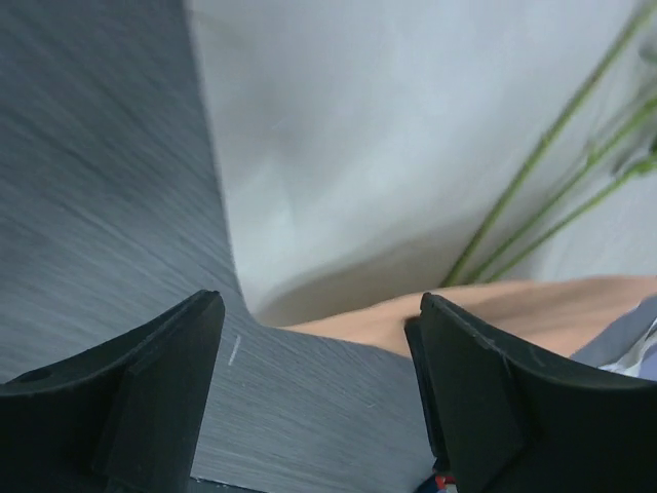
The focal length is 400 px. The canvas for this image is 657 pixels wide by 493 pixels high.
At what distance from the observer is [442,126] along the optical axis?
0.725 feet

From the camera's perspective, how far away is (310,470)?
0.370 metres

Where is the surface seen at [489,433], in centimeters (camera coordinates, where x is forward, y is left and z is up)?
(8.7, -3.5, -4.0)

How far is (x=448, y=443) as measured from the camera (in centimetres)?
11.6

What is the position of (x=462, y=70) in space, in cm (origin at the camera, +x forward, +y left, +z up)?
(20.6, -6.9, 9.2)

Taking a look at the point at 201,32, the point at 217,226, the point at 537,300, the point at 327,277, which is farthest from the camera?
the point at 537,300

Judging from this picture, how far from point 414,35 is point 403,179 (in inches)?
2.91

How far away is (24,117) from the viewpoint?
0.442 feet

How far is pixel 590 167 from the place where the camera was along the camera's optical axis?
1.022 feet

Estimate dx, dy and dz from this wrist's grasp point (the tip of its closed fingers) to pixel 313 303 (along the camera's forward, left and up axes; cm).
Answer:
(10.0, 0.6, -1.6)

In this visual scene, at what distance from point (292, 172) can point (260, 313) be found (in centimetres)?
8.7

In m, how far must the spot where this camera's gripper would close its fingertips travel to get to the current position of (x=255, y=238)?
0.069

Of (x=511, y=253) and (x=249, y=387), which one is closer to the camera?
(x=249, y=387)

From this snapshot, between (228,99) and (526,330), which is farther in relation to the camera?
(526,330)

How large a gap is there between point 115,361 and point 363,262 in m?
0.182

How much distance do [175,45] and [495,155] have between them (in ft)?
0.641

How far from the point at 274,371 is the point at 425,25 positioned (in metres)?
0.218

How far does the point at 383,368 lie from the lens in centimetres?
33.1

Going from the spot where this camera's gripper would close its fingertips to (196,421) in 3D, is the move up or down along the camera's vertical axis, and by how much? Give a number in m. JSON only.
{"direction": "down", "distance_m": 0.033}

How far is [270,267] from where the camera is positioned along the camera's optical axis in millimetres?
219

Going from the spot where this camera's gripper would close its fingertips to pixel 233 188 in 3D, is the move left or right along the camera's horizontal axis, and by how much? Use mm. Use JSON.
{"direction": "left", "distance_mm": 40}

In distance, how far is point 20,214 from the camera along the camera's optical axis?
0.490ft

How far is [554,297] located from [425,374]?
0.110 metres

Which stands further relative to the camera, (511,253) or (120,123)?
(511,253)

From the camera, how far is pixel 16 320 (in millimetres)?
170

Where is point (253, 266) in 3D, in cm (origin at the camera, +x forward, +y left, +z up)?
(21.3, 4.0, -0.9)

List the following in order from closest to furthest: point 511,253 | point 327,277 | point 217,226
point 217,226
point 327,277
point 511,253
